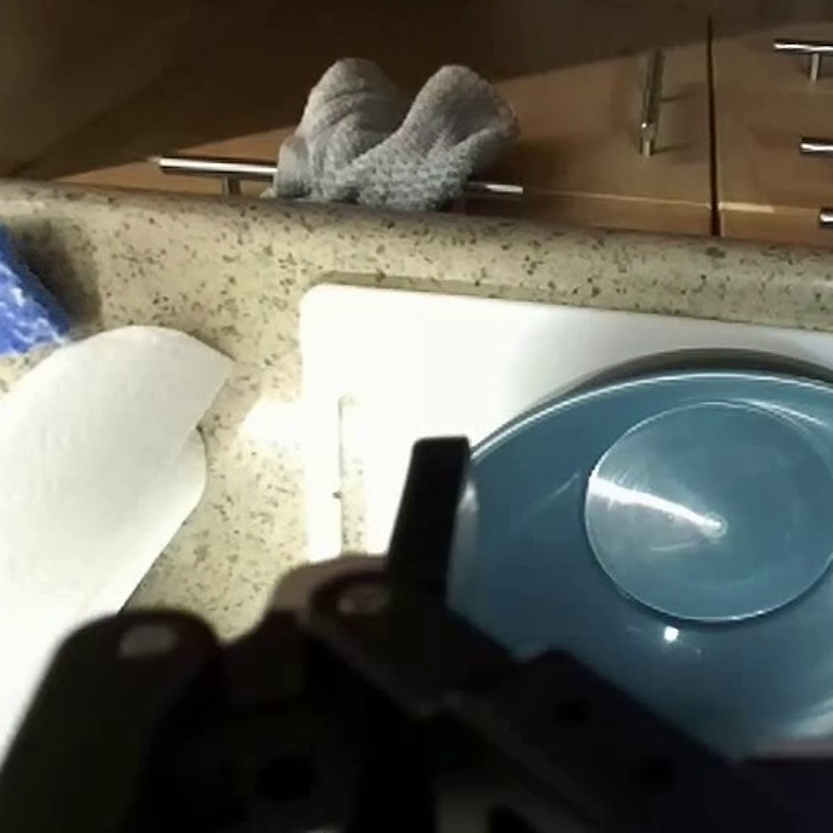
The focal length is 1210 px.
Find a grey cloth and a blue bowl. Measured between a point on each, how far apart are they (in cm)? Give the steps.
Grey cloth: pixel (371, 150), depth ≈ 65.8 cm
Blue bowl: pixel (746, 538), depth ≈ 63.3 cm
Gap in the image plane ≈ 28.8 cm
Depth gap = 65.8 − 63.3 = 2.5 cm
Straight-line distance = √(gap in the image plane² + depth gap²) = √(28.8² + 2.5²) = 28.9 cm
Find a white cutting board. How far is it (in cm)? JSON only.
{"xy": [431, 365], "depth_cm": 61.0}
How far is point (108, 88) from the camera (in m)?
0.909
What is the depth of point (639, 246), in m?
0.585
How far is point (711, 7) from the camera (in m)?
1.334
